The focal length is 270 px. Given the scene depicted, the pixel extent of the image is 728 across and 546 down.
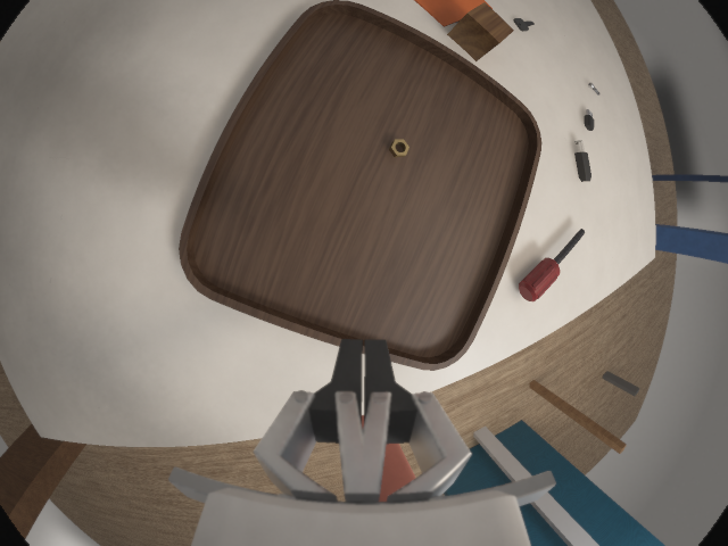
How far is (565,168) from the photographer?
9.42 inches

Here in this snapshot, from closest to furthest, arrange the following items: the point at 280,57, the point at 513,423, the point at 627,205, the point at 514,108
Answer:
1. the point at 280,57
2. the point at 514,108
3. the point at 627,205
4. the point at 513,423

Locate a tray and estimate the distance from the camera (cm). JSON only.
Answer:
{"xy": [354, 208], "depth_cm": 19.5}

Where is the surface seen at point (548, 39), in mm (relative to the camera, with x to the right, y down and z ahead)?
(258, -327, 207)

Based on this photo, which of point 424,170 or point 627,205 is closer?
point 424,170

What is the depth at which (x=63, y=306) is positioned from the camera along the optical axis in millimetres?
146

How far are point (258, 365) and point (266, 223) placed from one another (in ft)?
0.38

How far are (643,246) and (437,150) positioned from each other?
0.51 meters

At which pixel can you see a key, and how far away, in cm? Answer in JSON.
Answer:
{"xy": [522, 24], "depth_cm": 19.2}

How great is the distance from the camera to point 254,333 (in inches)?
7.77

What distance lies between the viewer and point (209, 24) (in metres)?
0.14

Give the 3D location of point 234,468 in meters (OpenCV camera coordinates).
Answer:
(-0.661, 0.999, 1.008)

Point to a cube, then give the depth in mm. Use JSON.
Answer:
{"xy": [480, 31], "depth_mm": 156}

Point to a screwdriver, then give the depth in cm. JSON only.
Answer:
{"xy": [545, 272], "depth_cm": 22.4}

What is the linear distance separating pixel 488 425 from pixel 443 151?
5.400 ft

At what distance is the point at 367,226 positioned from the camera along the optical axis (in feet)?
0.65

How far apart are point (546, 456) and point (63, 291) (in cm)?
191.0

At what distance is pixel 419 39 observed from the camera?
0.555 ft

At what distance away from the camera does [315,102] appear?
174 mm

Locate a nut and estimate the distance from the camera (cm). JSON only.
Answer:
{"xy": [402, 145], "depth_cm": 19.1}

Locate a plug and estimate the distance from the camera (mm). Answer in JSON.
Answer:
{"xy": [582, 162], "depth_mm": 231}

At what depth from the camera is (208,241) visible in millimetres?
175

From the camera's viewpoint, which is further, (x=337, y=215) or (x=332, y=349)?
(x=332, y=349)
